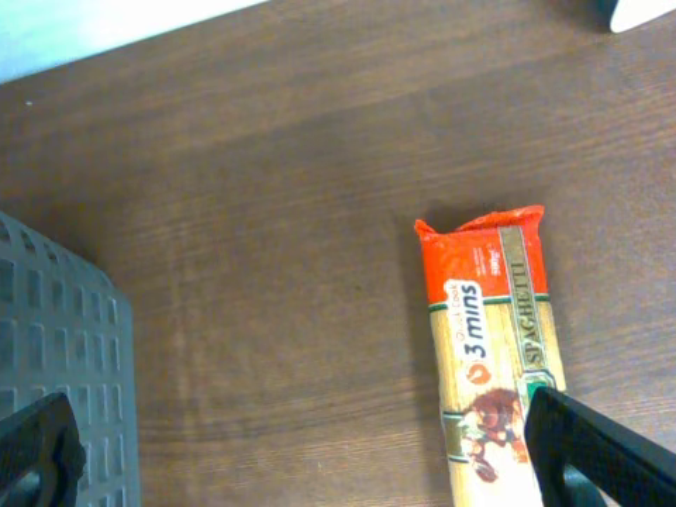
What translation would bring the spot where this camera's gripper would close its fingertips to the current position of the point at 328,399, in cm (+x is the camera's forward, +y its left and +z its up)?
(26.7, 0.0, -8.1)

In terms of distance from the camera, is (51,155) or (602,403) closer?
(602,403)

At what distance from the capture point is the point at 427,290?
0.373 m

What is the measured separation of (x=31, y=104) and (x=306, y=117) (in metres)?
0.315

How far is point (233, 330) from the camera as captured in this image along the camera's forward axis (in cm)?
38.5

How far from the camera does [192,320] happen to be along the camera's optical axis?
0.392m

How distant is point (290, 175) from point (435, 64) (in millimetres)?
167

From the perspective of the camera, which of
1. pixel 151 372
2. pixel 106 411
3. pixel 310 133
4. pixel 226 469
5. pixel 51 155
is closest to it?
pixel 106 411

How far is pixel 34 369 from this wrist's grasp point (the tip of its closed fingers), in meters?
0.223

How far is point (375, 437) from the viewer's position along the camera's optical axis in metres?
0.350

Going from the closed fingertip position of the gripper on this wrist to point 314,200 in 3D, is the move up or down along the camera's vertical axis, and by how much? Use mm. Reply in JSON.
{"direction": "up", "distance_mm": 81}

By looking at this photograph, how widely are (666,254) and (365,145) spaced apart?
24.8cm

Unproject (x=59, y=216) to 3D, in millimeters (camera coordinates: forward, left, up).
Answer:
(437, 279, 37)

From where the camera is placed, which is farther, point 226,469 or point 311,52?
point 311,52

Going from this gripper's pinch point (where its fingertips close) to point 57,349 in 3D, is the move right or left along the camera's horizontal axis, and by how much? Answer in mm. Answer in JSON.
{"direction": "left", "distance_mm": 165}

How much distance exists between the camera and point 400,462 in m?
0.344

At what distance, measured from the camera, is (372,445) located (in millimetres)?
349

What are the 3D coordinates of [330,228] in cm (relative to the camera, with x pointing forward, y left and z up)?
(39.7, 0.7, 2.1)

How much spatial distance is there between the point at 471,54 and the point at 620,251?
0.211 meters

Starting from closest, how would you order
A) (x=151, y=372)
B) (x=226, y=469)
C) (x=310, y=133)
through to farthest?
(x=226, y=469) < (x=151, y=372) < (x=310, y=133)

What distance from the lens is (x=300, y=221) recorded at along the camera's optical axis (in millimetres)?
403

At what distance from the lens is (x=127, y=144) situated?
447 millimetres

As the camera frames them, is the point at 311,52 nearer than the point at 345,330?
No

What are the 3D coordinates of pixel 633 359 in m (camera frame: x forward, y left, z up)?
(0.342, -0.212, -0.077)

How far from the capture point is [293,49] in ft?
1.472

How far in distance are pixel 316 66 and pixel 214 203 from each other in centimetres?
16.4

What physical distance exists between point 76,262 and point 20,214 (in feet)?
0.608
